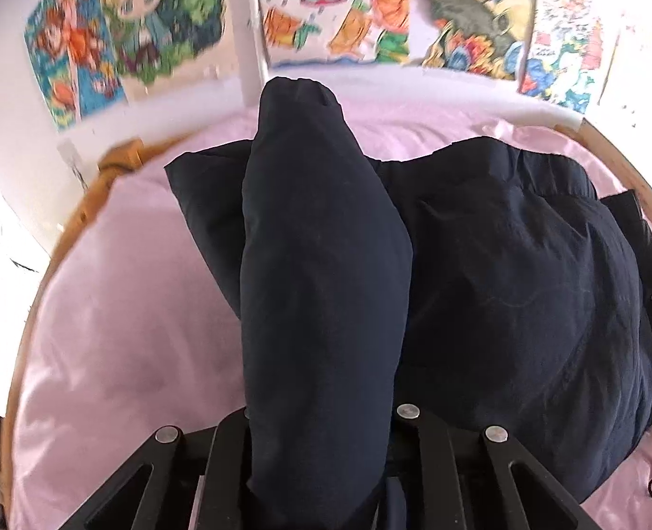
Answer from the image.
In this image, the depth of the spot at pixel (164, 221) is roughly 0.301 m.
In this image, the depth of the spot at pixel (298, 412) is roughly 0.061 m.
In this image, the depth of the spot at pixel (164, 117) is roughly 0.496 m.
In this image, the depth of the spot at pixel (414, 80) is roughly 0.480 m.
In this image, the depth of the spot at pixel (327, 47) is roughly 0.419 m.
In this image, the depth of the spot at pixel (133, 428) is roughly 0.169 m.
